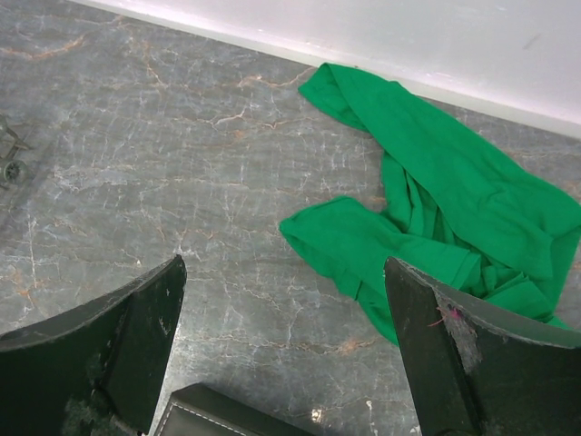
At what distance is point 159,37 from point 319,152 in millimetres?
300

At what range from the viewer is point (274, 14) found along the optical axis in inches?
18.60

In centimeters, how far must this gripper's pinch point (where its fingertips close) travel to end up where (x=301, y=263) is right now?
24.9

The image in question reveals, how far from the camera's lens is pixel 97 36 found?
0.52 metres

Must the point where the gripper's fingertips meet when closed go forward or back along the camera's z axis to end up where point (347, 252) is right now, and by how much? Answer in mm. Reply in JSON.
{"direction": "forward", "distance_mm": 203}

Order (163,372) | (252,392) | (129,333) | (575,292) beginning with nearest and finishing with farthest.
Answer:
(129,333), (163,372), (252,392), (575,292)

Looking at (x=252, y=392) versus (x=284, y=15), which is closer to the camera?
(x=252, y=392)

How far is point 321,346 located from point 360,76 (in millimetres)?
326

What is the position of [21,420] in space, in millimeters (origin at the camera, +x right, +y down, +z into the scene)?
(-47, 35, 62)

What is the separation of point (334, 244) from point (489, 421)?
280 millimetres

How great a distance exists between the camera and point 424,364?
0.11m

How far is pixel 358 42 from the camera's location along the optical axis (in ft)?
1.53

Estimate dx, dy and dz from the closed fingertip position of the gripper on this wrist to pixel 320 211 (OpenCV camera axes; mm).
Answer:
(35, -29, 229)

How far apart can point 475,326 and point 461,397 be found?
0.80 inches

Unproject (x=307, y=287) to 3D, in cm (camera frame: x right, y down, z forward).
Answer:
(2.0, 7.5, 38.6)

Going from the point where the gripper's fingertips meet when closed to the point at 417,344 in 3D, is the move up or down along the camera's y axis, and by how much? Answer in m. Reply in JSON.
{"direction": "down", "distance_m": 0.020}

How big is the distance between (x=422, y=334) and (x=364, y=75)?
403 mm

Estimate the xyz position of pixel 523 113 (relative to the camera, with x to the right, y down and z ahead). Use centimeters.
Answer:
(30.6, -13.8, 45.8)

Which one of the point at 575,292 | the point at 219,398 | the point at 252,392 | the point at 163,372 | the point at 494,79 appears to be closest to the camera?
the point at 163,372

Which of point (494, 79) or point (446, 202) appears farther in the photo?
point (494, 79)

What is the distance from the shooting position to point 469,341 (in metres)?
0.08

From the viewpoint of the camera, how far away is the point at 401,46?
1.483ft

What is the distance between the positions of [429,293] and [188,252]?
0.34 m

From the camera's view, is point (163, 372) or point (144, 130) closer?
point (163, 372)

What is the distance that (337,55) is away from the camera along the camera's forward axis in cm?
49.1

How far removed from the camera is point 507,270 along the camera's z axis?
1.190ft

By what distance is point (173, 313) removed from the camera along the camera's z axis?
136mm
